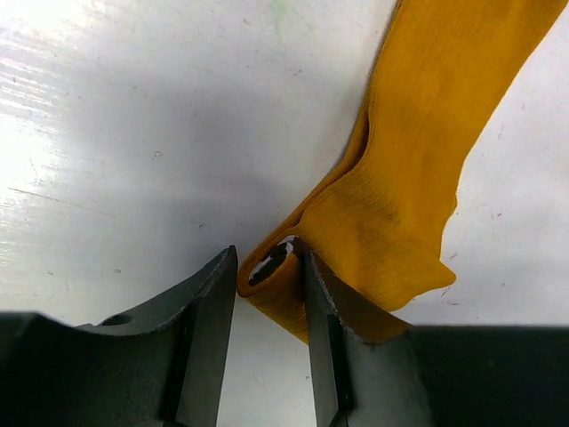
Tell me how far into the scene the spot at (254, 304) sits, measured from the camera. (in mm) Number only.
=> 153
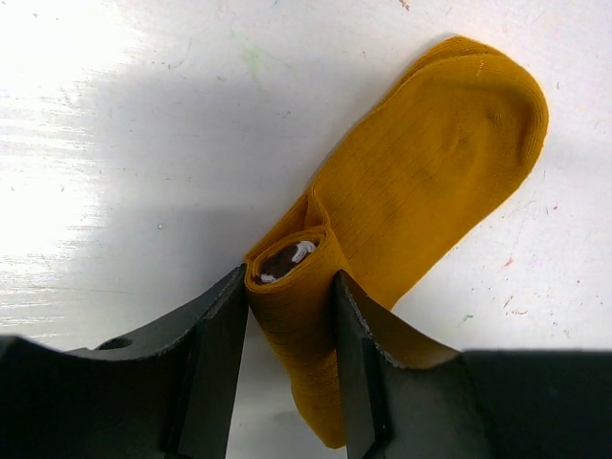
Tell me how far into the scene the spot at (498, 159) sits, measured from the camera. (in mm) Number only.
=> 174
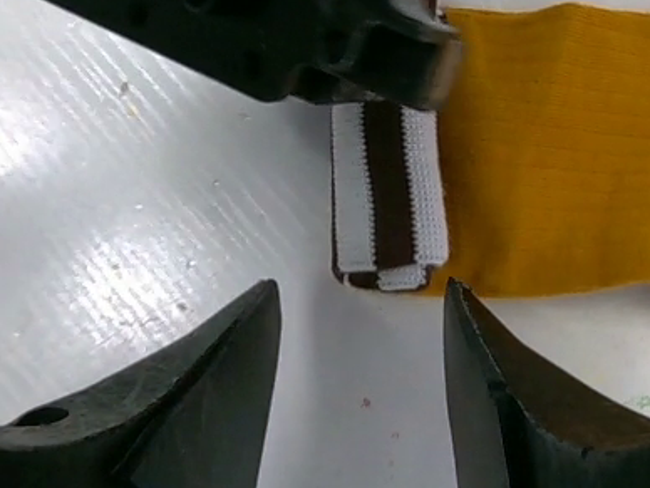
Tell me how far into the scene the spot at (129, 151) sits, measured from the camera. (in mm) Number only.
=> 183
